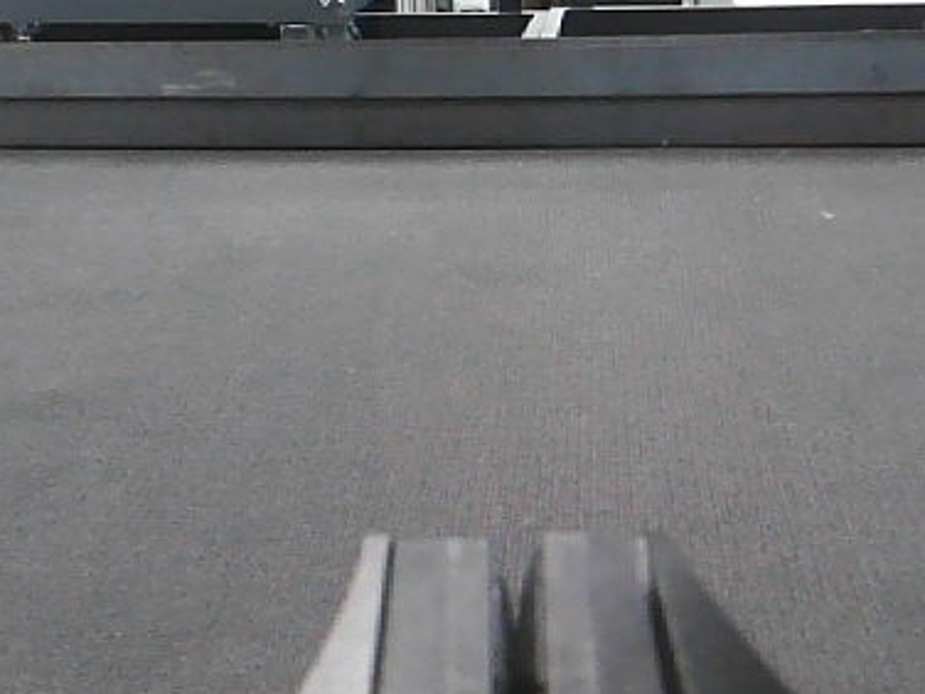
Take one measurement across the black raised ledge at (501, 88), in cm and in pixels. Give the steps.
True size: about 8.0 cm
Opposite edges: (501, 41), (502, 149)
Size in the image = sqrt((502 - 501)^2 + (149 - 41)^2) = 108 px
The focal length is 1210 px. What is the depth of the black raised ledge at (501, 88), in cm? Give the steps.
Distance from the camera = focal length * true size / size in the image = 1210 * 8.0 / 108 = 89.6 cm
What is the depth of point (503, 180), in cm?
83.3
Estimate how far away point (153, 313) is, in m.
0.616
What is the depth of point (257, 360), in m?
0.556
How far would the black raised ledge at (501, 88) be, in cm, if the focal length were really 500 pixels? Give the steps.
Distance from the camera = focal length * true size / size in the image = 500 * 8.0 / 108 = 37.0 cm
